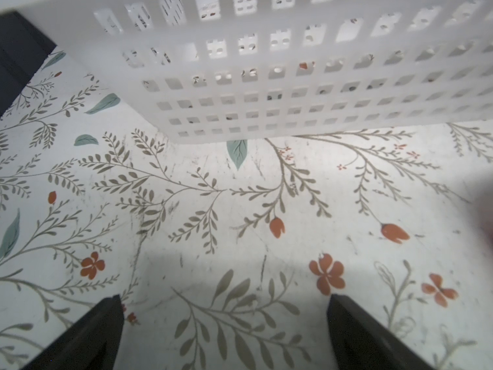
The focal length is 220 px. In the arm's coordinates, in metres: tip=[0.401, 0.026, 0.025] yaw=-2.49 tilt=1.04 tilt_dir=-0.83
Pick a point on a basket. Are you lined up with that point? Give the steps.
Basket: pixel (242, 62)
Going straight down, the gripper lands at: (225, 309)
Offset right in the picture ≈ 0.018 m
Offset up in the picture ≈ 0.079 m
Picture right, in the arm's axes = (cos(yaw), sin(yaw)) = (cos(-2.49), sin(-2.49)) = (-0.795, -0.606)
Picture up, in the arm's axes = (-sin(yaw), cos(yaw)) = (0.606, -0.795)
Move = offset right × picture right + offset up × picture up = 0.018 × (-0.795, -0.606) + 0.079 × (0.606, -0.795) = (0.034, -0.074) m
Target = tip + move = (0.401, 0.026) + (0.034, -0.074) = (0.435, -0.048) m
Distance to move = √(0.034² + (-0.074)²) = 0.081 m
Lined up (within 0.02 m)? 0.081 ≥ 0.02, so no
